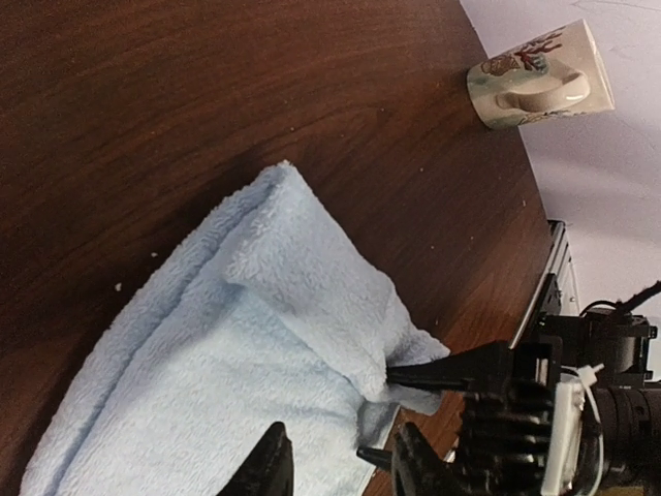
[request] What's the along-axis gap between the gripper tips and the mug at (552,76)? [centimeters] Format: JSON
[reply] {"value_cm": 22.0}
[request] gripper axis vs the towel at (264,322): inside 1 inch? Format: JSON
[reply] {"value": false}
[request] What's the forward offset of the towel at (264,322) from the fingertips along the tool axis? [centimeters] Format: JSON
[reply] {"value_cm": 6.6}
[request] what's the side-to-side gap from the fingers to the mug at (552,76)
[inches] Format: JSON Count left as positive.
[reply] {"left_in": -7.2}
